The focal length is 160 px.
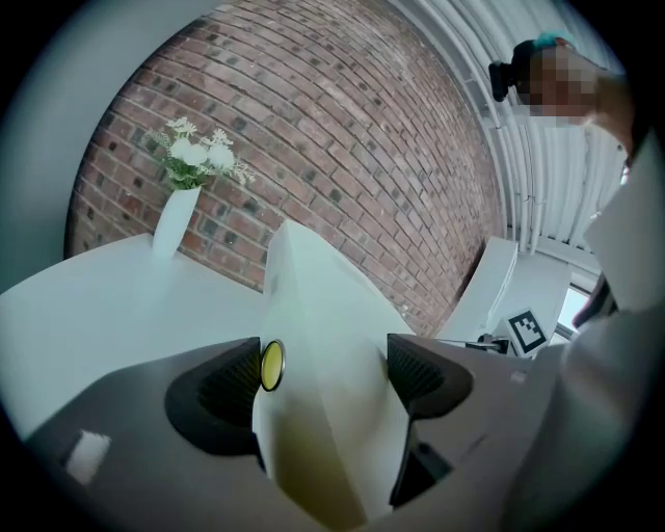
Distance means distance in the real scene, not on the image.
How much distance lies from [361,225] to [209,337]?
0.548m

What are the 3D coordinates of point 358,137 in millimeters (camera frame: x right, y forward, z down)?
(100, 453, -433)

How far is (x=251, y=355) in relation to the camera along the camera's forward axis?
70 mm

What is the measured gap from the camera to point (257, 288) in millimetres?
487

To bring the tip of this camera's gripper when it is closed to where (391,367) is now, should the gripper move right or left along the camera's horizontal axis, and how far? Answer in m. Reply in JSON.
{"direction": "right", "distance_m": 0.028}

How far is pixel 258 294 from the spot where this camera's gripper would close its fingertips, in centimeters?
44.5

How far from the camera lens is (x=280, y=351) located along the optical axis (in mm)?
73

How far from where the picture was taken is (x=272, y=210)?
1.424 ft

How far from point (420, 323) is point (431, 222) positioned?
2.374ft

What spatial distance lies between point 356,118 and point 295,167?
29.2cm

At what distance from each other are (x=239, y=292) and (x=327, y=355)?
444 millimetres

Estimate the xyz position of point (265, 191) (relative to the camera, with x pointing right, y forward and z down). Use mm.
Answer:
(-185, 409, -205)

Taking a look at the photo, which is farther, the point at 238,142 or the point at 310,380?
the point at 238,142

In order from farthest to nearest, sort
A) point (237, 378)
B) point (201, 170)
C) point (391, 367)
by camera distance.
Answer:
point (201, 170), point (391, 367), point (237, 378)

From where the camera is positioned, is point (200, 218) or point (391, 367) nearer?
point (391, 367)

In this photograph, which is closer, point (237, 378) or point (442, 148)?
point (237, 378)

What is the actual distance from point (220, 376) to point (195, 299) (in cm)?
34.7

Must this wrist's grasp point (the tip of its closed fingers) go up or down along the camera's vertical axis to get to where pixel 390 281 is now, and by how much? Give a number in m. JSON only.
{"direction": "down", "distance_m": 0.033}

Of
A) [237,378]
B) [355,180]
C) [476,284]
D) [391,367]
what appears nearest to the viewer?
[237,378]

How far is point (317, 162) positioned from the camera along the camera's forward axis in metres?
0.435

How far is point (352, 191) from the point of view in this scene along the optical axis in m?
0.509

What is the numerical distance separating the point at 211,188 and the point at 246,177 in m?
0.104

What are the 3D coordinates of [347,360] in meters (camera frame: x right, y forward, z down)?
(0.009, 0.075, 0.052)

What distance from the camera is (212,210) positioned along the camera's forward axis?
36.7cm

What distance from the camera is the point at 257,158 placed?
0.370m

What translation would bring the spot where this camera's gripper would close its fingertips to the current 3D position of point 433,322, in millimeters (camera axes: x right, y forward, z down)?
(847, 1002, 440)

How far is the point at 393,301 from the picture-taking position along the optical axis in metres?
0.783
